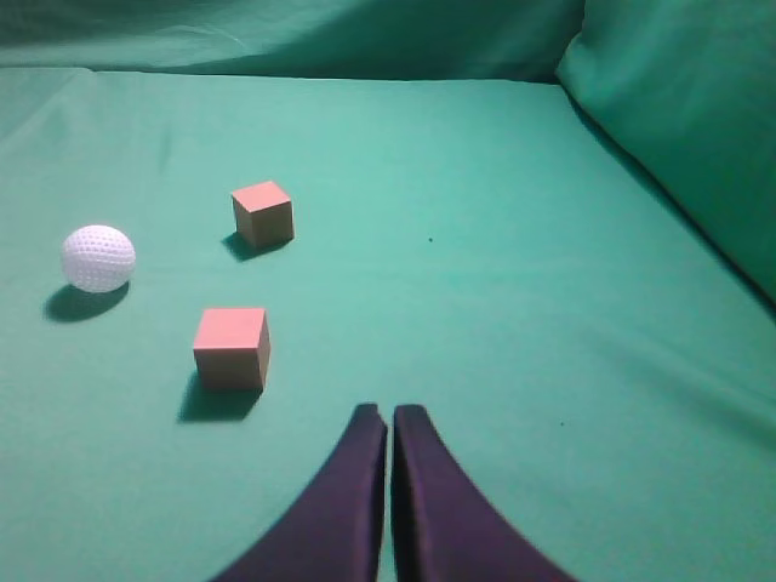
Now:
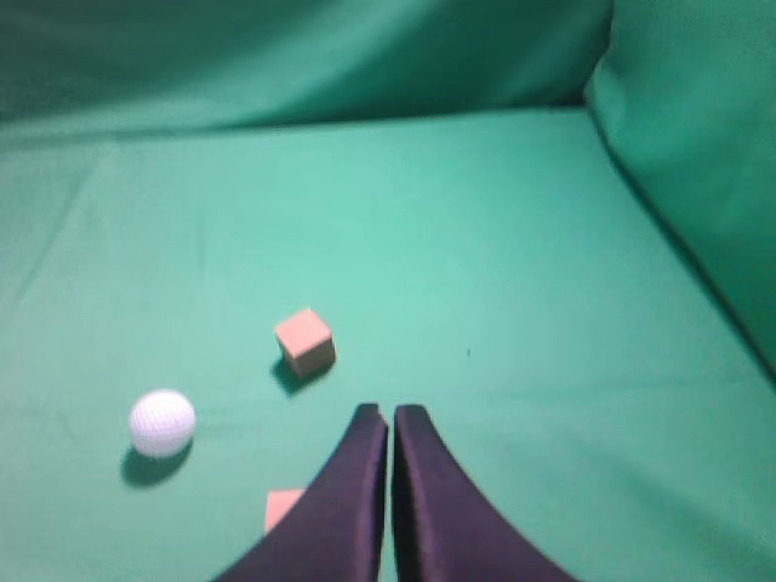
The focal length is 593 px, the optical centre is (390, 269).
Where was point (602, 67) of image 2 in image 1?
[573, 44]
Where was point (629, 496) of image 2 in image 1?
[591, 354]
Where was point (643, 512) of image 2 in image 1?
[605, 367]
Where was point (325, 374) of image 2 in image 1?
[281, 248]
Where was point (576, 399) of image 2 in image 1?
[540, 279]
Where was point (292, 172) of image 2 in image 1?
[269, 104]
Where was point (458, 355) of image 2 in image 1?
[422, 242]
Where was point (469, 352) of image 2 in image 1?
[434, 240]
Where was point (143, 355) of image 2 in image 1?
[88, 220]
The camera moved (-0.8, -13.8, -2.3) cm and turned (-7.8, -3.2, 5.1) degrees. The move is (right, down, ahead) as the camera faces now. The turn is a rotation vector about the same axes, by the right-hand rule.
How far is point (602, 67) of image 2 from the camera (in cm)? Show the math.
In image 1: (573, 44)
Lens distortion: small
With the camera's turn undone = (573, 44) rotated by (7.8, 3.2, -5.1) degrees = (597, -78)
Parallax in y = -78 − 67 = -145 px
Pixels from centre = -78 − 269 = -347 px
Depth = (focal length × move down − pixels from centre × move ahead) ÷ parallax = (593 × (-13.8) − (-347) × (-2.3)) ÷ (-145) = (-8183.4 − 798.1) ÷ (-145) = -8981.5 ÷ (-145) = 61.9 cm
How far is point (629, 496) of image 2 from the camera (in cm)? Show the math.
In image 1: (591, 354)
Lens distortion: small
With the camera's turn undone = (591, 354) rotated by (7.8, 3.2, -5.1) degrees = (630, 254)
Parallax in y = 254 − 496 = -242 px
Pixels from centre = 254 − 269 = -15 px
Depth = (focal length × move down − pixels from centre × move ahead) ÷ parallax = (593 × (-13.8) − (-15) × (-2.3)) ÷ (-242) = (-8183.4 − 34.5) ÷ (-242) = -8217.9 ÷ (-242) = 34.0 cm
